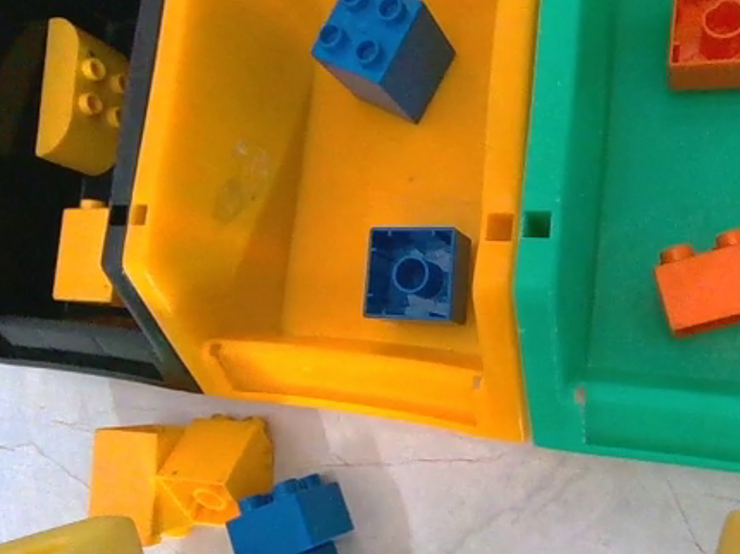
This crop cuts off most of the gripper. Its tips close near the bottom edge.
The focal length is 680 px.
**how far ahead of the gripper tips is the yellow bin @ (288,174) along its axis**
19.4 cm

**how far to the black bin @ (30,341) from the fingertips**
24.7 cm

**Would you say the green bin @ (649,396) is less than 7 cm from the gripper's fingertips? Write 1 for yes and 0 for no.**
0

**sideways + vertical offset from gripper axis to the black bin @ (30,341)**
16.3 cm left, 6.8 cm down

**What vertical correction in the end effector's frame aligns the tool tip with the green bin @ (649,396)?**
3.0 cm down

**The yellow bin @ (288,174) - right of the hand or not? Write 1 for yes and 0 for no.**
0

